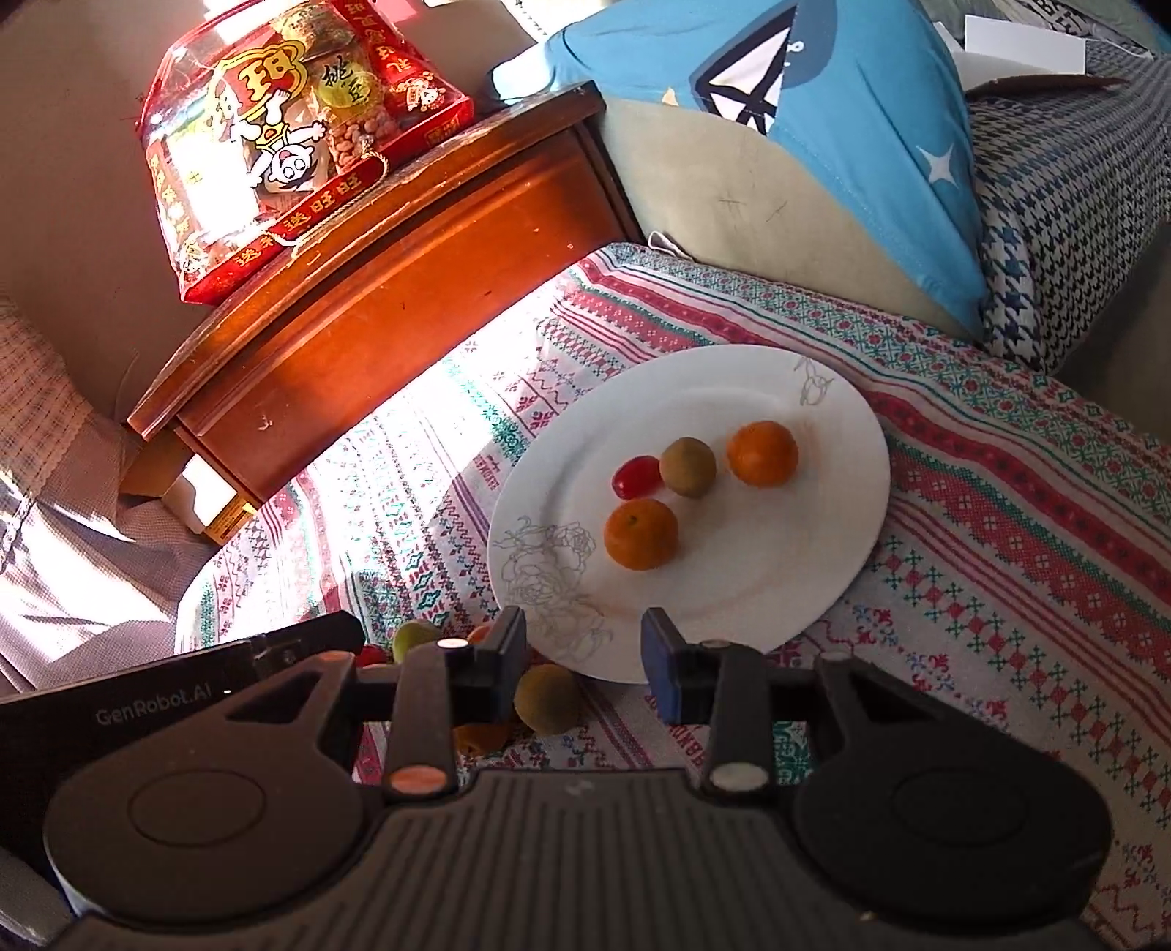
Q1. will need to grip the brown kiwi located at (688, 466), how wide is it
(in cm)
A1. 2.8 cm

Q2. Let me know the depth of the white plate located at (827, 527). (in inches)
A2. 8.2 in

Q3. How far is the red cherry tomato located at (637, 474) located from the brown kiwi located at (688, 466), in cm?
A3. 2.9 cm

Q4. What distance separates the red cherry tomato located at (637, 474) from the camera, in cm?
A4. 26.5 cm

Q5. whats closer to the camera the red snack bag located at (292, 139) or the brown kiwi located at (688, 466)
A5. the brown kiwi

